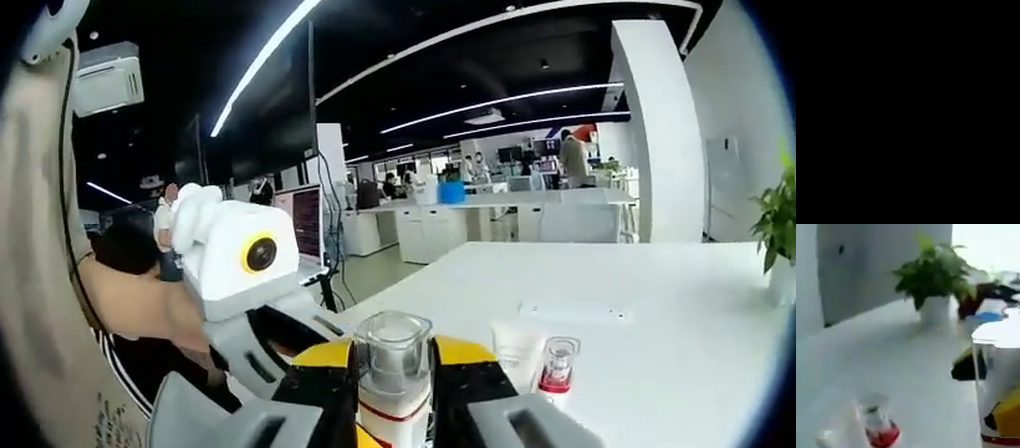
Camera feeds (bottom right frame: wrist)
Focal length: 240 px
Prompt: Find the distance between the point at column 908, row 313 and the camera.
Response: 50.2 in

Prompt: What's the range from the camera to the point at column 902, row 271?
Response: 39.3 in

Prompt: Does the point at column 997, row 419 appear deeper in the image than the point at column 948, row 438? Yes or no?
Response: no

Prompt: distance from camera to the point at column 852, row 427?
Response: 8.8 in

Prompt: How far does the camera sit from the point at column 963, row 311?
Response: 40.9 in

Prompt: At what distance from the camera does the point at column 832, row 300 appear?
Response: 129.7 in

